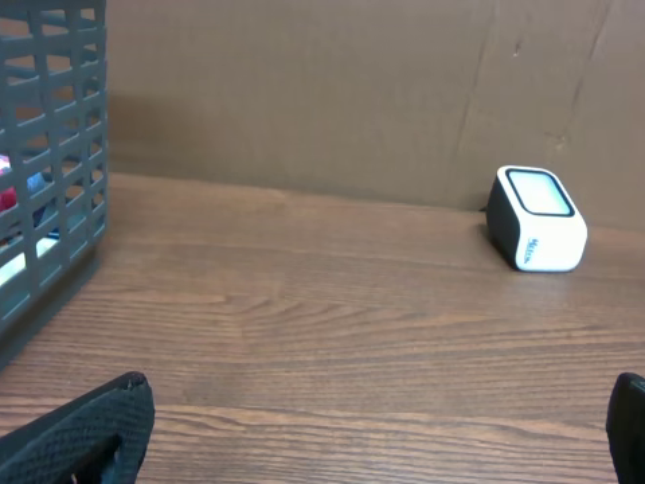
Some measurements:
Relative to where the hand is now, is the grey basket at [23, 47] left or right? Left.
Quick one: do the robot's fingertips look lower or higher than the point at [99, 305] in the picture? Lower.
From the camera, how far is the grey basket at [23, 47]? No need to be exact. 25 centimeters.
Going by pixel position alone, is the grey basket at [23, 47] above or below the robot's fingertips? Above.
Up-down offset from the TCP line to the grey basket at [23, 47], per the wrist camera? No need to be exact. Up 6 centimeters.
